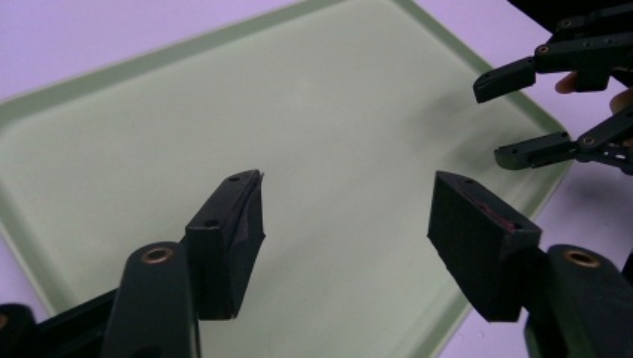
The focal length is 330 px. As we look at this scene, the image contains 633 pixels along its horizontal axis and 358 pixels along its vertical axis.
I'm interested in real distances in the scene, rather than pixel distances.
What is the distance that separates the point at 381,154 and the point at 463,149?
3.94 inches

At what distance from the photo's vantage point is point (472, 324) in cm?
27.9

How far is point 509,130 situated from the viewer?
15.04 inches

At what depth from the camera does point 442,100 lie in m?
0.384

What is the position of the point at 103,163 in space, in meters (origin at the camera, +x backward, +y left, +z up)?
(-0.251, 0.166, 0.012)

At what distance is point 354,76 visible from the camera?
1.213ft

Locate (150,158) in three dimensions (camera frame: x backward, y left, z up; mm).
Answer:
(-262, 135, 17)

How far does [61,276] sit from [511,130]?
17.73 inches

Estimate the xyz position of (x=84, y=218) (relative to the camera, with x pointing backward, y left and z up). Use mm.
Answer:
(-230, 166, -28)

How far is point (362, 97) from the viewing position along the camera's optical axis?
358 mm

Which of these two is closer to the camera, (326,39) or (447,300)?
(447,300)

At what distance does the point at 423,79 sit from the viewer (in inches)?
15.44

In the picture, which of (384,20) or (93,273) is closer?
(93,273)

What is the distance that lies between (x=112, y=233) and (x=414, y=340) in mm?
243

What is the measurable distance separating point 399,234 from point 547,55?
0.204 m

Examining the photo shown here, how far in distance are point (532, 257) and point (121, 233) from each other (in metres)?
0.247

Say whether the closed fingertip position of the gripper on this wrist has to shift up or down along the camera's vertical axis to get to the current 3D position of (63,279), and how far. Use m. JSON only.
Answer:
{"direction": "down", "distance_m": 0.058}

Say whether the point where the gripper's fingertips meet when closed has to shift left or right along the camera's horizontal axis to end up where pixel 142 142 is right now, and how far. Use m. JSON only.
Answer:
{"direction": "left", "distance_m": 0.153}

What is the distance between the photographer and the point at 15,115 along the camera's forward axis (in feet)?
0.810

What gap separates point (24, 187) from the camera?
23.0cm

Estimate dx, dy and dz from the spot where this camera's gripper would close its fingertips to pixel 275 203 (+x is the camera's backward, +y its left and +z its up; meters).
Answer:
(-0.165, 0.045, -0.013)

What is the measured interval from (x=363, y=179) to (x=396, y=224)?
52 millimetres

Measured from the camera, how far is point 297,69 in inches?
13.88

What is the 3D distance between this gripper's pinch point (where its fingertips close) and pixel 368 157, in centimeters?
21.9

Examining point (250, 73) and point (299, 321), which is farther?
point (250, 73)
